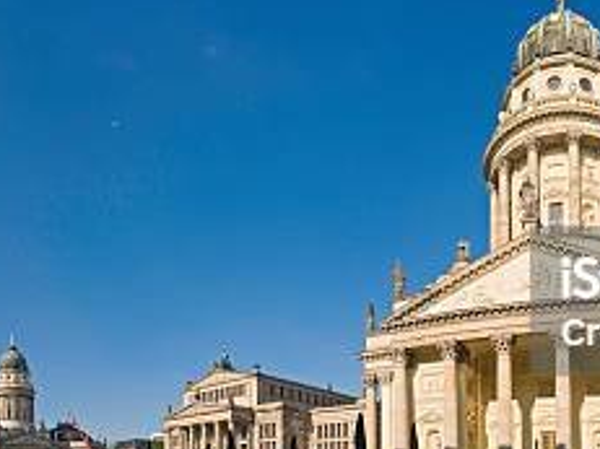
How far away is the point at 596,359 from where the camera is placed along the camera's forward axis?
254 feet

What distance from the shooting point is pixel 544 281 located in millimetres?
77139

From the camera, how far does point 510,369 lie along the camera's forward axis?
256 feet

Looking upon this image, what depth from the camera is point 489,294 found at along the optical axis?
260 feet

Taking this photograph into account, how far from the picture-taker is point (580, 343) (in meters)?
75.5

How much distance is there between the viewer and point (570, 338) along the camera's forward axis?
7501 cm

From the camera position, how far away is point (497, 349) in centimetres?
7703

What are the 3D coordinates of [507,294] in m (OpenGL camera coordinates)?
(13.52, -4.55, -78.57)

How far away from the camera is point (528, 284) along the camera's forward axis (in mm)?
77400

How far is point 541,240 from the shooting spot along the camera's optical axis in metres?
78.0
